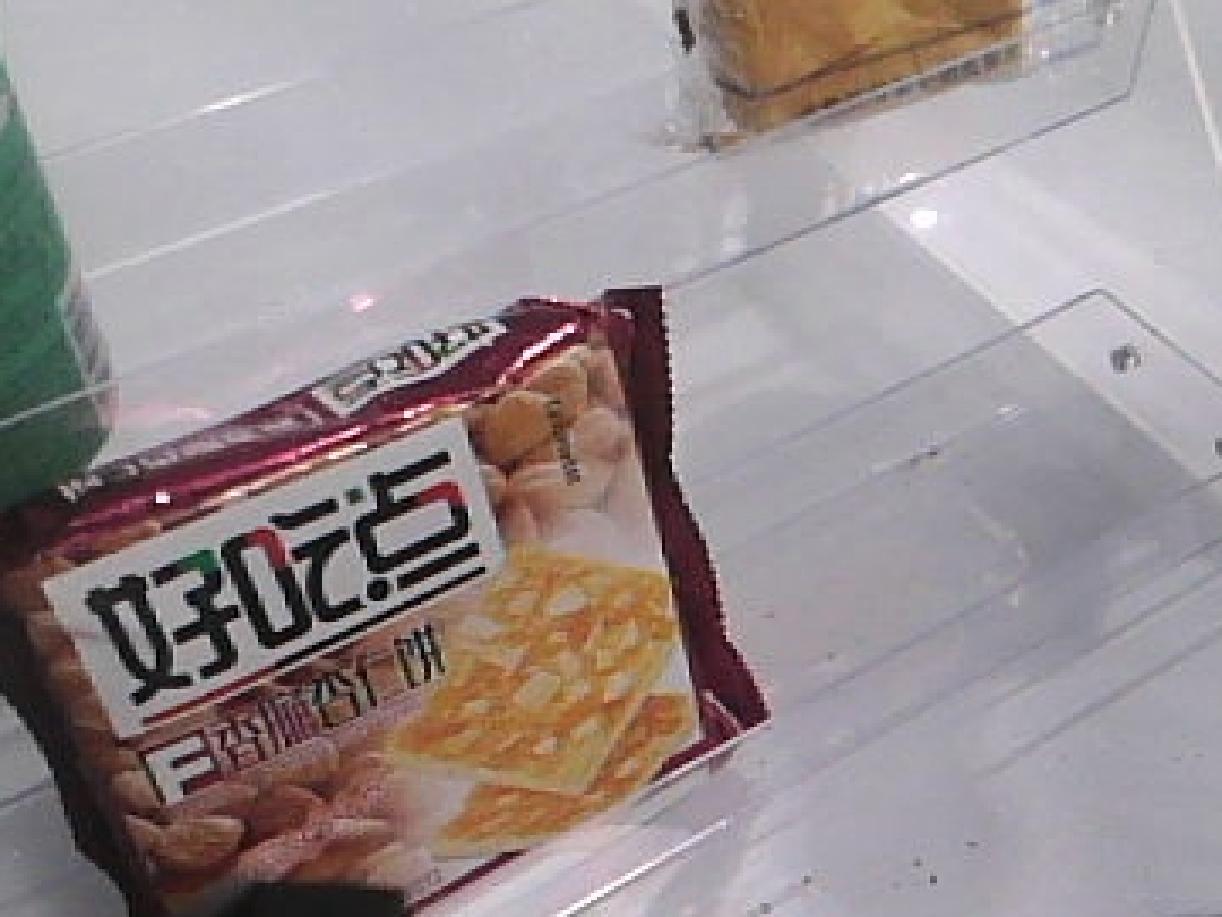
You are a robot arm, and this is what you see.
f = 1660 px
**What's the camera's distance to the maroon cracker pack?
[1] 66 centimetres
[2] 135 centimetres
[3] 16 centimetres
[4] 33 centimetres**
[4] 33 centimetres

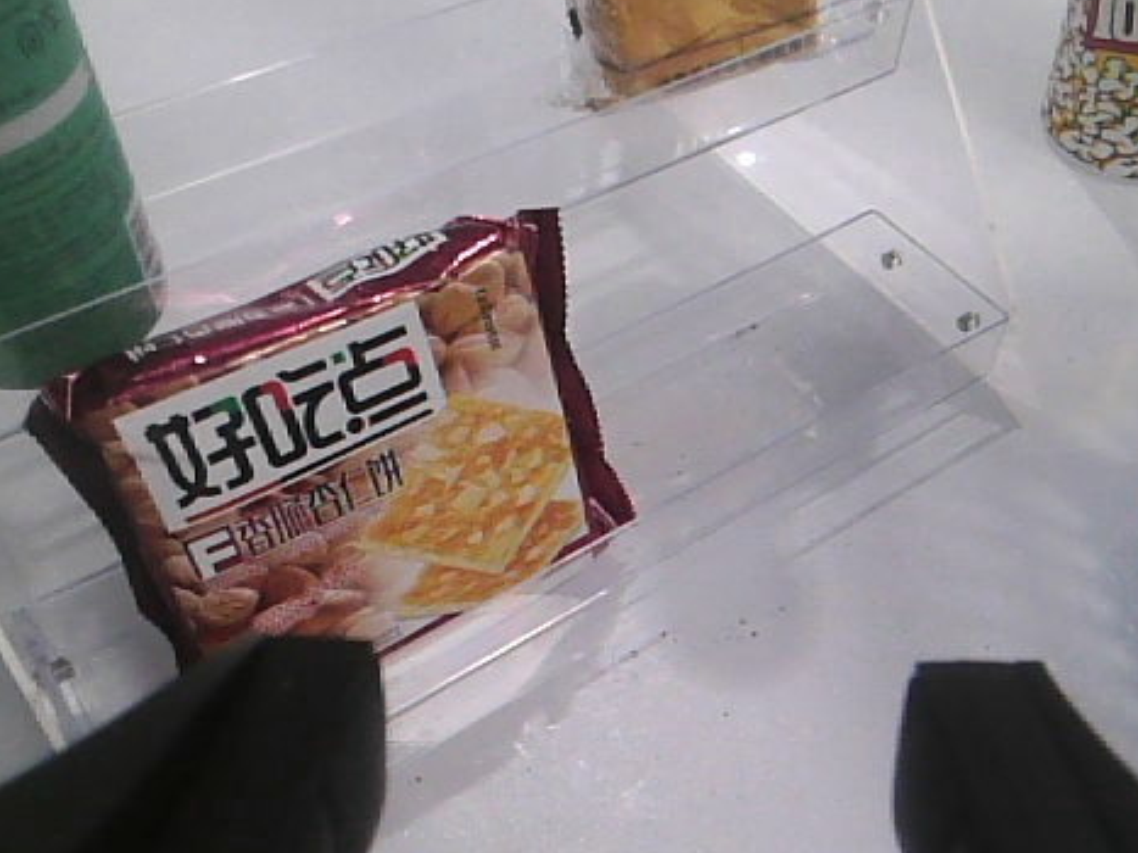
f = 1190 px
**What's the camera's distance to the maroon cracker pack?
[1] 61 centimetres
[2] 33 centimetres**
[2] 33 centimetres

